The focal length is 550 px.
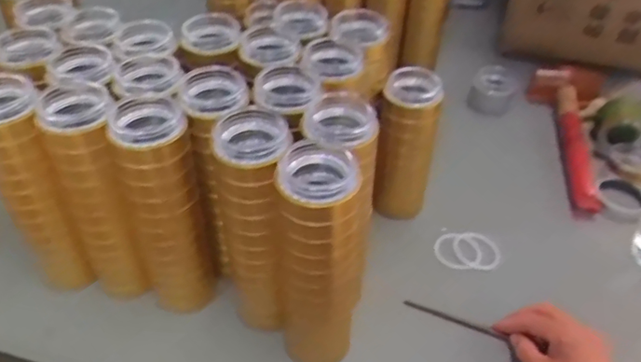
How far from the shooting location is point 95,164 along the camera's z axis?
0.502 meters

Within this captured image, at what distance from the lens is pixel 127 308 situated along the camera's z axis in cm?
58.9

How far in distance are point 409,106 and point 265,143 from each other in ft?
0.702

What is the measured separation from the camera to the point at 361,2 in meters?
0.877

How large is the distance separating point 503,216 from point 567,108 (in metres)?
0.295

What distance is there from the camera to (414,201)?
735 mm

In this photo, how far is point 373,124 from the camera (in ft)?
1.625

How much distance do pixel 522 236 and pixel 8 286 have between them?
72.1 cm

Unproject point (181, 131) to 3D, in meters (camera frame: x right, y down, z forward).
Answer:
(-0.121, -0.043, 0.476)

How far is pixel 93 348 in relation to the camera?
0.567 m

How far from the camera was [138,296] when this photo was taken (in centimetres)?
60.6

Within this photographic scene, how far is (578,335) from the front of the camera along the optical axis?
56.5 cm

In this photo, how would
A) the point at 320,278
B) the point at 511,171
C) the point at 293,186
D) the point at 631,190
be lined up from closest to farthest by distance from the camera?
the point at 293,186 < the point at 320,278 < the point at 631,190 < the point at 511,171

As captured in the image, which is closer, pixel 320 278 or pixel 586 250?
pixel 320 278

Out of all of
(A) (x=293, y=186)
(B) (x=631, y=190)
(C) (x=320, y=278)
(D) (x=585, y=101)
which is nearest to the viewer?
(A) (x=293, y=186)

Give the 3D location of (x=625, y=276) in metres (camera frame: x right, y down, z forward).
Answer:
(0.392, 0.123, 0.704)

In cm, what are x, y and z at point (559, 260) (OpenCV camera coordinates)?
(38.4, 12.8, 88.0)

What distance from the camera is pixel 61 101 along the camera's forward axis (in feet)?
1.620

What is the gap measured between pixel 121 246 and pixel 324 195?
268 mm

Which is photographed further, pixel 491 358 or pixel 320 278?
pixel 491 358

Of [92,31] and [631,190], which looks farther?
[631,190]

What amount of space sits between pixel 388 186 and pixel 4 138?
0.450m

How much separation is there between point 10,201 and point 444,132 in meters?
0.885
